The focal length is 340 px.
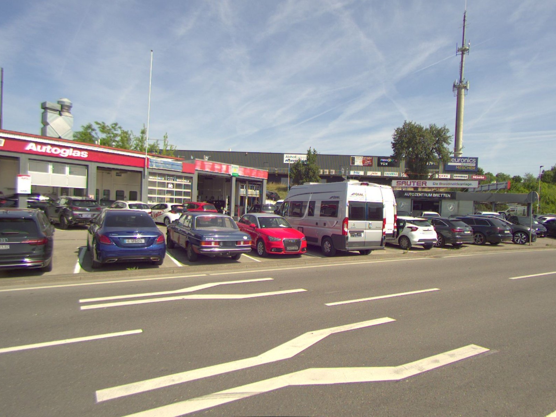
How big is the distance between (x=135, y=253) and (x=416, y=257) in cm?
899

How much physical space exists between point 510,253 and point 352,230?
23.1 feet

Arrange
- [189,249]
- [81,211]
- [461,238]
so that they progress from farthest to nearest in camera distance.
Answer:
[81,211]
[461,238]
[189,249]

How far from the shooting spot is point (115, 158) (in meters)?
23.6

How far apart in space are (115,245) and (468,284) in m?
8.27

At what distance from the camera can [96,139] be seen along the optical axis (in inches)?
1379

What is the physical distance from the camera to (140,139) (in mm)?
45241

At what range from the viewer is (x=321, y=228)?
1289 centimetres

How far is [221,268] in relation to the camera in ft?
29.2

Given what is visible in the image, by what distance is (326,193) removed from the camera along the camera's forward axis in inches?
505

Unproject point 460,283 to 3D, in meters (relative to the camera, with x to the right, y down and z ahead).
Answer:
(4.18, 1.65, 7.84)

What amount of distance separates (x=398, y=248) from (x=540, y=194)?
208 feet

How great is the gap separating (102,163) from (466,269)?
885 inches

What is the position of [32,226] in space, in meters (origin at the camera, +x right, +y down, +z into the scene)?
(-5.47, 0.39, 7.60)

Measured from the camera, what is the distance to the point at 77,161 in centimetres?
2193

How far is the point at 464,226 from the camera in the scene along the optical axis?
1698 cm

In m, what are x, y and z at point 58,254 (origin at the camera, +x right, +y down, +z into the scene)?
(-6.32, 1.29, 9.84)

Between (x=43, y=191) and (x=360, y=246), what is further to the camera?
(x=43, y=191)

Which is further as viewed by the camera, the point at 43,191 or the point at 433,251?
the point at 43,191

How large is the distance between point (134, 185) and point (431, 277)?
28337mm

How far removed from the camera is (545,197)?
5952cm

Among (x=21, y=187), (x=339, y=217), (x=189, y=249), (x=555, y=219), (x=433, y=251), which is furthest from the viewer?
(x=555, y=219)

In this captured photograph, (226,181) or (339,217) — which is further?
(226,181)
